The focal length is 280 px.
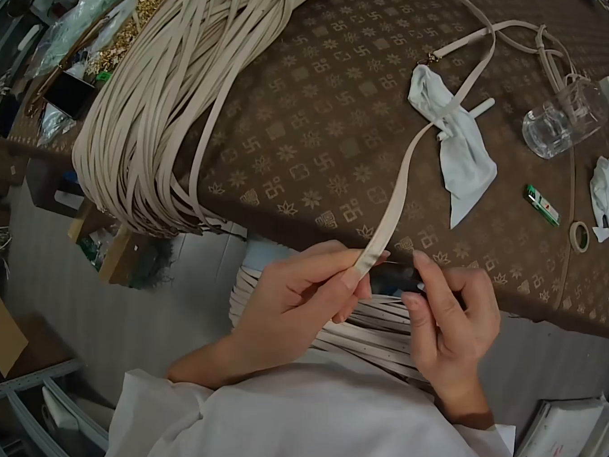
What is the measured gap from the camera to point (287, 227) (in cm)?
32.7

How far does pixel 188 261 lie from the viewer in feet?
3.56

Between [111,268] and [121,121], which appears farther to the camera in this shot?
[111,268]

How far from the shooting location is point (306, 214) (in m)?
0.32

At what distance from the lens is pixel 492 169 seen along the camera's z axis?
280 millimetres

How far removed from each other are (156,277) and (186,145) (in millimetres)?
985

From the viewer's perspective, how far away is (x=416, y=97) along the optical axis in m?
0.31

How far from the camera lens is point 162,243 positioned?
107.8 cm

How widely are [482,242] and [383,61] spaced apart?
27.7 centimetres

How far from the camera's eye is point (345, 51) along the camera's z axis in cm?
33.4

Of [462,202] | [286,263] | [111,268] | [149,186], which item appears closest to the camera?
[286,263]

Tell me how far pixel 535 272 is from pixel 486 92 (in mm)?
267

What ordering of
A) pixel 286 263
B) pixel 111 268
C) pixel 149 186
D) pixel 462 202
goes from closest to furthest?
1. pixel 286 263
2. pixel 462 202
3. pixel 149 186
4. pixel 111 268

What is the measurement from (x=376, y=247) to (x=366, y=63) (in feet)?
0.94

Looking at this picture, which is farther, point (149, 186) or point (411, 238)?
point (149, 186)

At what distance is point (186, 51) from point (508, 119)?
0.47m

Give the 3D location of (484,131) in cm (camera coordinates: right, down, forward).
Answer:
(24.3, -13.7, 30.3)

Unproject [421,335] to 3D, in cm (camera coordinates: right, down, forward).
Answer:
(8.4, 7.7, 17.5)

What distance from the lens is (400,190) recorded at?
0.20 metres

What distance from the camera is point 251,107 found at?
34.1cm

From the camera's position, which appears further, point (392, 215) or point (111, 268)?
point (111, 268)

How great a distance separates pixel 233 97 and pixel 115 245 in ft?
3.00

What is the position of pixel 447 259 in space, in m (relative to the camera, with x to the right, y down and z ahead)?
(0.166, 0.034, 0.290)
